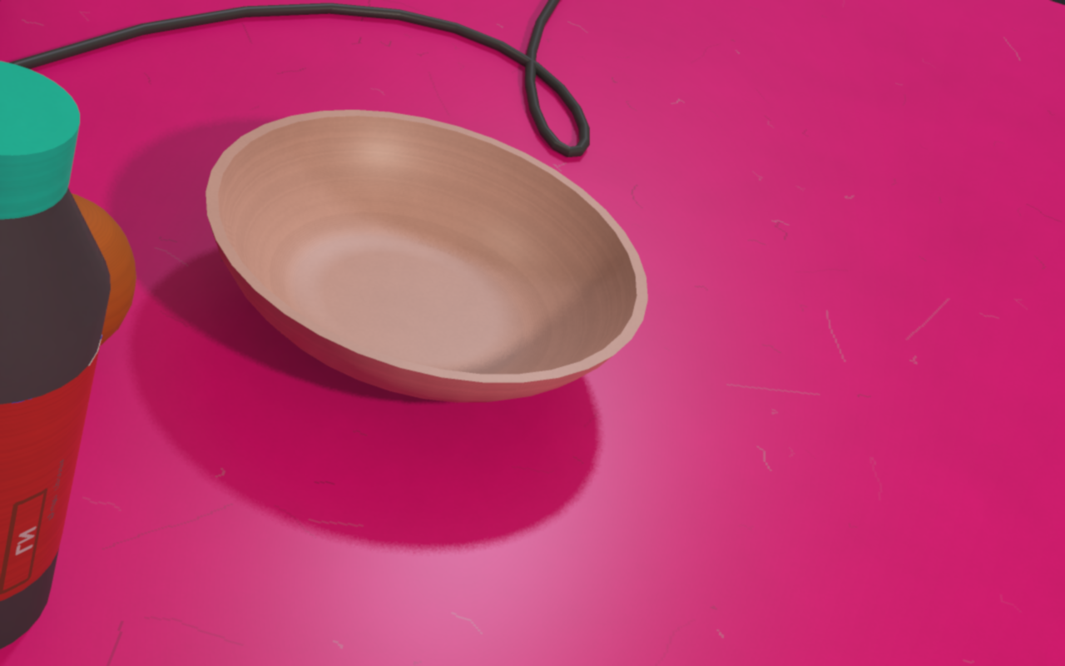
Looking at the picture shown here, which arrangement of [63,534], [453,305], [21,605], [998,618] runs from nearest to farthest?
[21,605] → [63,534] → [998,618] → [453,305]

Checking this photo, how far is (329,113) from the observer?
52.7 cm

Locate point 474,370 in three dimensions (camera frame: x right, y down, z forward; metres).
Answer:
(-0.015, 0.009, 0.493)

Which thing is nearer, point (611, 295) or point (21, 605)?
point (21, 605)

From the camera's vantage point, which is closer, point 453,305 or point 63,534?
point 63,534

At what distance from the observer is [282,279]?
1.635ft

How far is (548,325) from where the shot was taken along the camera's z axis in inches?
20.24

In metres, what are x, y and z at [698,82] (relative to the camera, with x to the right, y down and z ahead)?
(0.057, -0.086, 0.667)

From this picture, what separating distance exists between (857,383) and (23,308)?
279 mm

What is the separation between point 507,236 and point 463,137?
0.031 meters

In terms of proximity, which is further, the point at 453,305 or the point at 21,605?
the point at 453,305

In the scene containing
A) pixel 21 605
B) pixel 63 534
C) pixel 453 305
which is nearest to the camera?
pixel 21 605

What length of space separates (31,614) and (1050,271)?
1.216 feet

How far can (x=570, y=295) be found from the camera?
0.520 metres

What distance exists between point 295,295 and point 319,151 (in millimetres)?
49

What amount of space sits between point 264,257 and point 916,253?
22.4cm

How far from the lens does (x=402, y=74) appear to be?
0.612m

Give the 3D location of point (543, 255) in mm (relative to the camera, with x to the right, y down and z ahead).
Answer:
(3, -21, 531)

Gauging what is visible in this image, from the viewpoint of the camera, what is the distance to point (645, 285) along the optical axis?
505mm

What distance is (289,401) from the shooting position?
469 mm

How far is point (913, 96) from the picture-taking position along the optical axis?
2.319ft

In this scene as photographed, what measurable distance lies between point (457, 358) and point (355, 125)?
0.078m

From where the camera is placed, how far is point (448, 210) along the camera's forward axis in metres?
0.538
